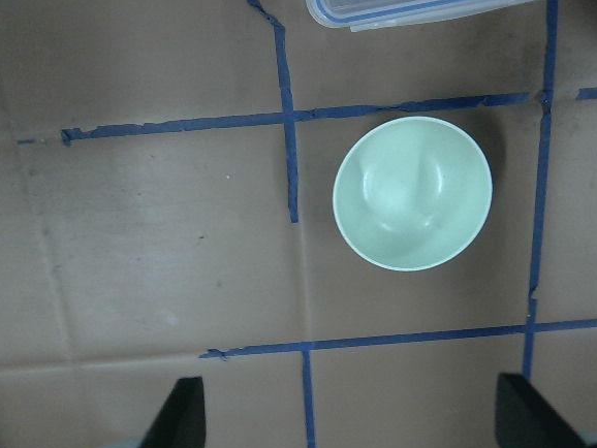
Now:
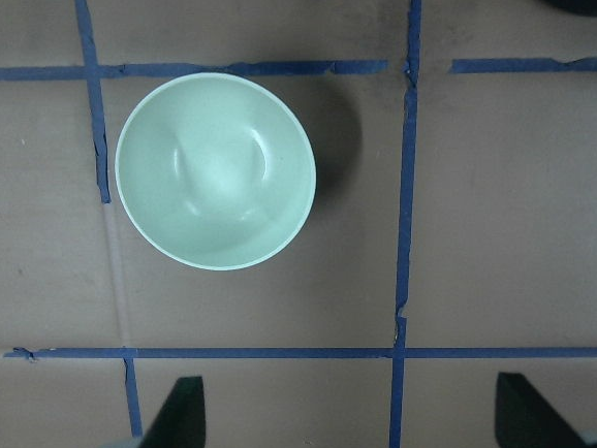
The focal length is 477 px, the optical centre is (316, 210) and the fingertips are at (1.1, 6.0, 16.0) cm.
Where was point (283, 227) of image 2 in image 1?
[455, 234]
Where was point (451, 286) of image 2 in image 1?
[574, 270]
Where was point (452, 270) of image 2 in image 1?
[575, 257]
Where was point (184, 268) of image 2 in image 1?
[369, 272]
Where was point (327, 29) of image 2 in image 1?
[481, 71]
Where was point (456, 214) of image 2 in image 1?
[579, 211]
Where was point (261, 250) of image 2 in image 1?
[442, 253]
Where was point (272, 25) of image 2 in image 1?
[437, 70]
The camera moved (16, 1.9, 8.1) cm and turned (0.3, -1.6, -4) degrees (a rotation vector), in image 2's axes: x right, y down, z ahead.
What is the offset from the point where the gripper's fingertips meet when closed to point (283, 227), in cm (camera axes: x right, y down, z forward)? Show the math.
In image 1: (455, 234)
Lens distortion: small
Without the rotation = (455, 234) rotated by (-0.3, 1.6, 4) degrees = (467, 247)
Shift in x = 467 − 283 = 184 px
Pixels from centre = 467 − 316 = 151 px
Depth = (focal length × move right − pixels from centre × move ahead) / shift = (477 × 16 − 151 × 8.1) / 184 = (7632 − 1223.1) / 184 = 6408.9 / 184 = 34.8 cm
Right of the camera = (x − centre x) × depth / focal length = (283 − 316) × 34.8 / 477 = -2.4 cm
Down from the camera = (y − centre y) × depth / focal length = (227 − 210) × 34.8 / 477 = 1.2 cm
Offset = (right, down, depth) − fingertips = (-2.4, 1.2, 34.8) − (1.1, 6.0, 16.0) = (-3.5, -4.8, 18.8) cm
Between the fingers? no
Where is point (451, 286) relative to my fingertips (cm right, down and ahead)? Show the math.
In image 1: (574, 270)
Lens distortion: small
Without the rotation = (574, 270) rotated by (-0.3, 1.6, 4) degrees = (587, 292)
Shift in x = 587 − 451 = 136 px
Pixels from centre = 587 − 316 = 271 px
Depth = (focal length × move right − pixels from centre × move ahead) / shift = (477 × 16 − 271 × 8.1) / 136 = (7632 − 2195.1) / 136 = 5436.9 / 136 = 40.0 cm
Right of the camera = (x − centre x) × depth / focal length = (451 − 316) × 40.0 / 477 = 11.3 cm
Down from the camera = (y − centre y) × depth / focal length = (286 − 210) × 40.0 / 477 = 6.4 cm
Offset = (right, down, depth) − fingertips = (11.3, 6.4, 40.0) − (1.1, 6.0, 16.0) = (10.2, 0.4, 24.0) cm
Between the fingers? no
